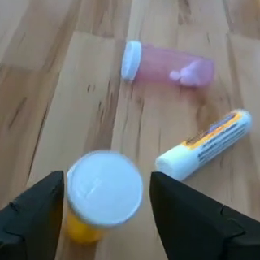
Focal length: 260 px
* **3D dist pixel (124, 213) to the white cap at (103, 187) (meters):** 0.01
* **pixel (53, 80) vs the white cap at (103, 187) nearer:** white cap at (103, 187)
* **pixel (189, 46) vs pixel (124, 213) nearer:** pixel (124, 213)
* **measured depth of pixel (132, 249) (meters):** 0.14
